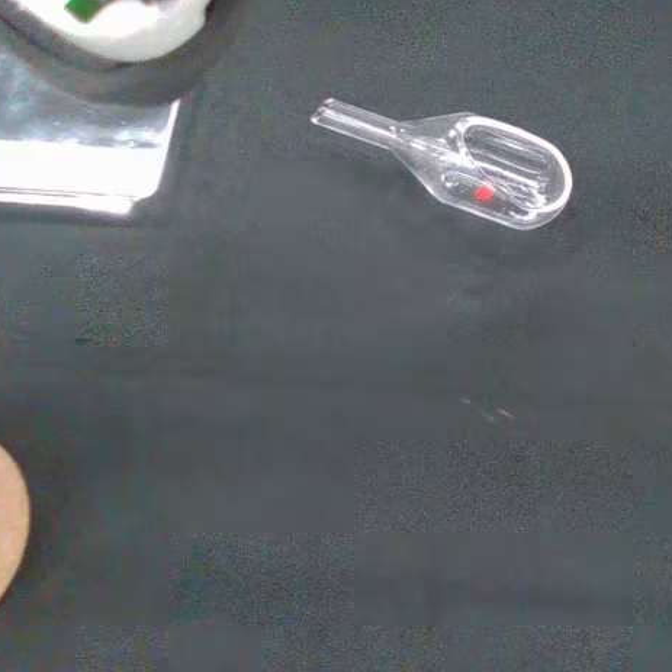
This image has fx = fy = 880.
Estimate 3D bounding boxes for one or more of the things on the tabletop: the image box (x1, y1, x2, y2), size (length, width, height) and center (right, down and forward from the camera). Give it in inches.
- clear plastic scoop: [312, 100, 572, 229]; [4.2, 1.2, 1.0]; [1.5, -2.8, 13.5] in

